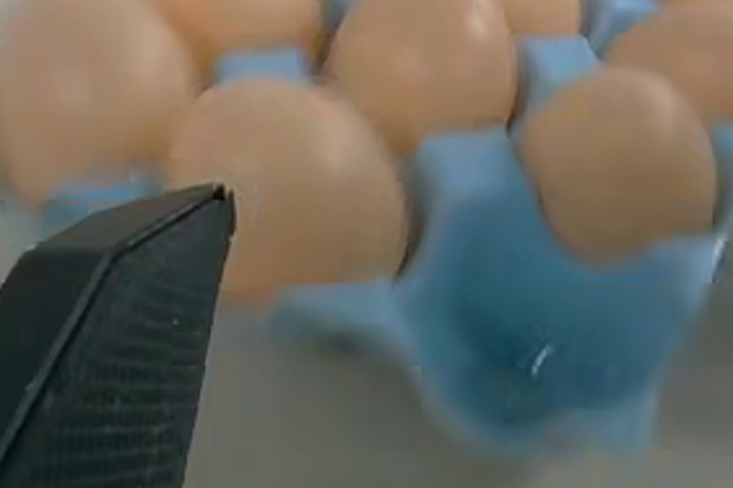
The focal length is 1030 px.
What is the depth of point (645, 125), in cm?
19.4
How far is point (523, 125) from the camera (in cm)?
20.7
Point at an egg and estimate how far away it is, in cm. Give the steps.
Pixel: (617, 151)
Edge pixels: (583, 75), (655, 242)
Span in pixels = sqrt((655 - 583)^2 + (242 - 75)^2) = 182 px
Real span: about 3.6 cm
Depth = focal length * real span / span in pixels = 1030 * 3.6 / 182 = 20.4 cm
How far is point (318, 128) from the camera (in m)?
0.17
